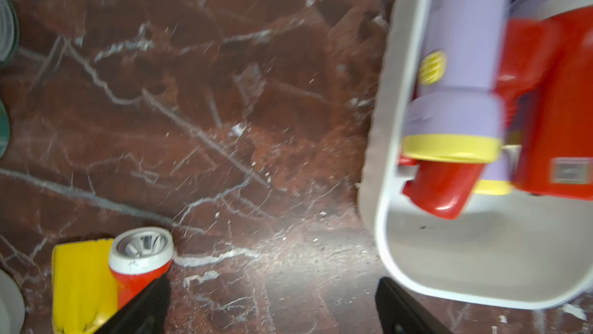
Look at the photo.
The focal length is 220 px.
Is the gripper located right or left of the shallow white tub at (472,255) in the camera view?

left

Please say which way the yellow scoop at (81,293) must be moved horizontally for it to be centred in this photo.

right

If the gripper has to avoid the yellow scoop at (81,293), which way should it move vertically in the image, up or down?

up

